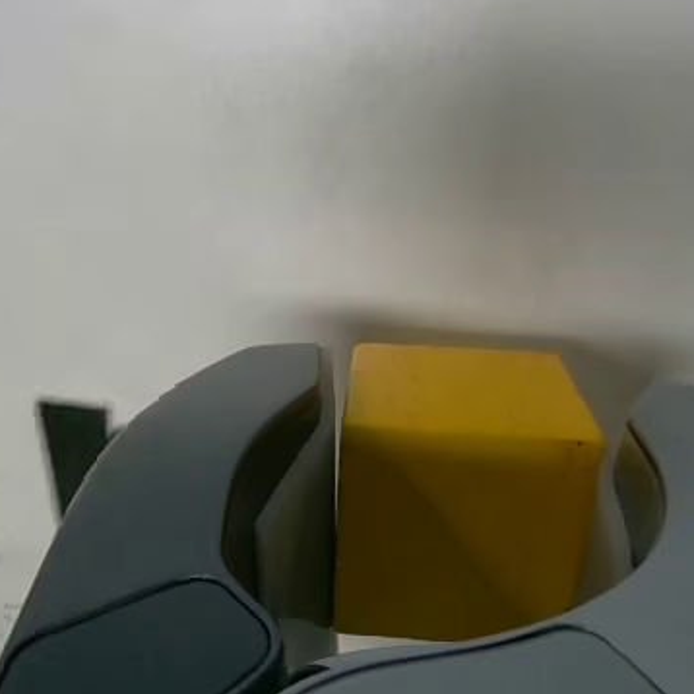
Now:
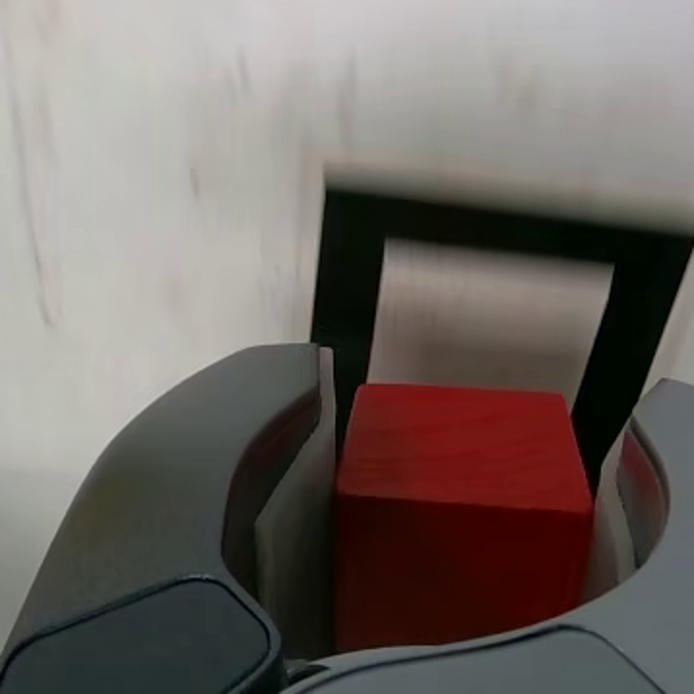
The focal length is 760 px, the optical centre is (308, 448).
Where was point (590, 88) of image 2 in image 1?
out of view
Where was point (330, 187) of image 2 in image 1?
out of view
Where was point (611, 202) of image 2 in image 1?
out of view
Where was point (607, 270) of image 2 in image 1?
out of view
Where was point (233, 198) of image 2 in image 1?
hidden
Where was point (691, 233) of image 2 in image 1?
out of view
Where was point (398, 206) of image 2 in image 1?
out of view
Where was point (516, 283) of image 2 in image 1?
out of view
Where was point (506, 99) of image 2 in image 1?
out of view
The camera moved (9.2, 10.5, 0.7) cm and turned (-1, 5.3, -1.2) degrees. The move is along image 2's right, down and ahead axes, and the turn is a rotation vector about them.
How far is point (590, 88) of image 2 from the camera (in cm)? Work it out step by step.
In image 1: out of view, so can't triangulate
Estimated depth ≈ 17.4 cm
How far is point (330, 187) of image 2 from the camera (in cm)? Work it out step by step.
In image 1: out of view, so can't triangulate
Estimated depth ≈ 19.2 cm
